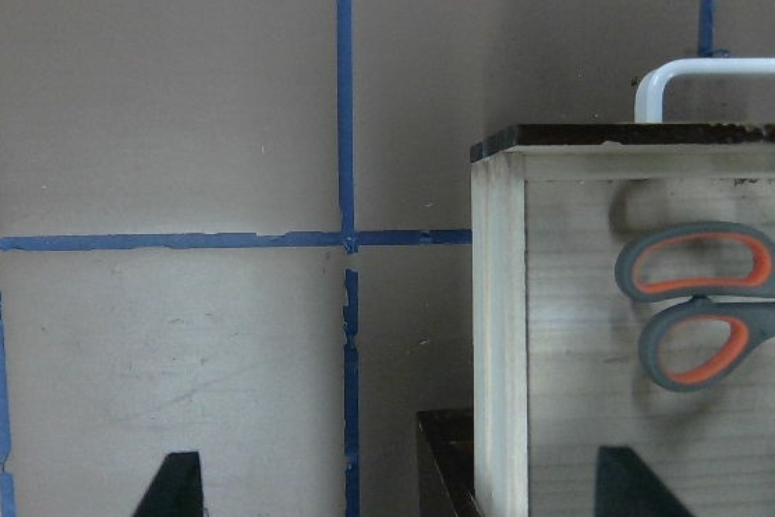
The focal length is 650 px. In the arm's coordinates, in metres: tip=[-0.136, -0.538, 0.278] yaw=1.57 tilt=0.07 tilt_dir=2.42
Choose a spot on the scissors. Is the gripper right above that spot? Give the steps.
Scissors: pixel (696, 318)
Spot straight below the gripper: (345, 294)
Offset right in the image ~ 0.172 m
Offset up in the image ~ 0.003 m
Image right, in the arm's axes = (cos(yaw), sin(yaw)) = (cos(1.57), sin(1.57)) = (0.001, 1.000)
Image up, in the arm's axes = (-sin(yaw), cos(yaw)) = (-1.000, 0.001)
Move = offset right * image right + offset up * image up = 0.172 * (0.001, 1.000) + 0.003 * (-1.000, 0.001) = (-0.003, 0.172) m
New position = tip + move = (-0.136, -0.538) + (-0.003, 0.172) = (-0.139, -0.366) m
Distance to move = sqrt((-0.003)**2 + 0.172**2) = 0.172 m
Lined up (within 0.02 m)? 0.172 >= 0.02, so no
